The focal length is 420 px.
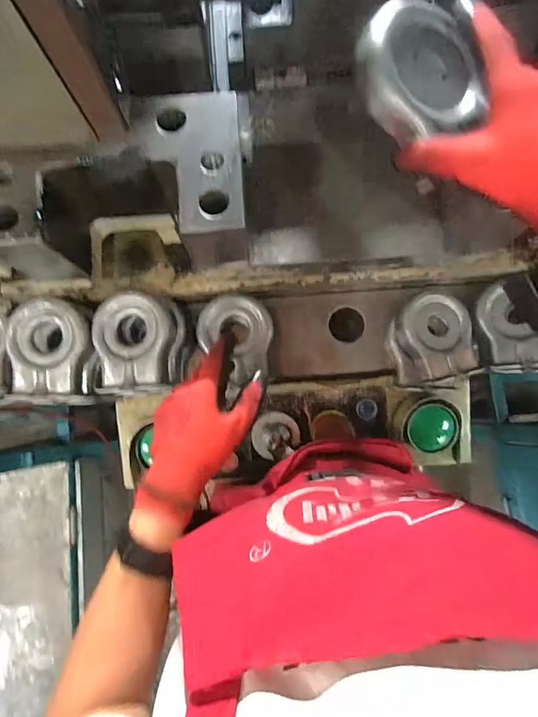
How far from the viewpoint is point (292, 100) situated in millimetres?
459

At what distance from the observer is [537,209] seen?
25.5 cm

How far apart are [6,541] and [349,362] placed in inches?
33.61

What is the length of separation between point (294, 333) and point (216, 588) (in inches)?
15.43

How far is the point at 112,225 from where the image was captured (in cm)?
51.2

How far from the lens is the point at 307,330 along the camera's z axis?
59.2 cm

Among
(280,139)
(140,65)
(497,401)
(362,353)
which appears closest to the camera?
(140,65)

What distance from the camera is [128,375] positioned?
50.0 centimetres

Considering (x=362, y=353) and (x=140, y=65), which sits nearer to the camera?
(x=140, y=65)

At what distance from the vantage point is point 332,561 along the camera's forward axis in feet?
0.800

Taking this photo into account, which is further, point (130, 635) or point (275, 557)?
point (130, 635)

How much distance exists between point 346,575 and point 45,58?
0.298 metres

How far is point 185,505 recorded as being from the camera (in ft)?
1.153

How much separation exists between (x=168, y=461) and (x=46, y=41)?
29.4cm

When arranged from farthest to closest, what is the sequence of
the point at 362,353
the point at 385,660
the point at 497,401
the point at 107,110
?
the point at 497,401 → the point at 362,353 → the point at 107,110 → the point at 385,660

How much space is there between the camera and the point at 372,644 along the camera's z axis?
0.199m

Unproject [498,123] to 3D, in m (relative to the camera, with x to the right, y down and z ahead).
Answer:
(0.140, -0.143, 0.258)

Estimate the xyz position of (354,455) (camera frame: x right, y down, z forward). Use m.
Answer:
(0.100, 0.113, 0.492)

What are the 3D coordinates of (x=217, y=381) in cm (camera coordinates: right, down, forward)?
(-4.7, 2.1, 38.7)

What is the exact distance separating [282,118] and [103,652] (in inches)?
20.82

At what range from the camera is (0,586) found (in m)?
0.898

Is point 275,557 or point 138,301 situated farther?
point 138,301

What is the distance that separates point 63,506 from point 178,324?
659mm
